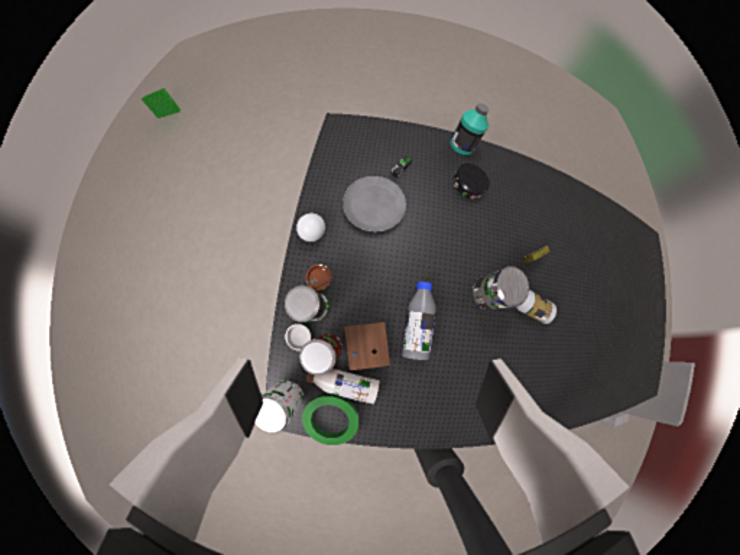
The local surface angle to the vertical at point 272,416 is 90°.
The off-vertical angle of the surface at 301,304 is 90°.
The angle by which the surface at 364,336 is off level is 0°.
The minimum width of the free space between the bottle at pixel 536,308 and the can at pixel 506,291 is 1.0 cm.
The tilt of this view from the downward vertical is 10°.
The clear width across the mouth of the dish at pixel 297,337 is 4.6 cm.
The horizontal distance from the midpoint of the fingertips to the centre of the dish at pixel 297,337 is 12.5 cm.
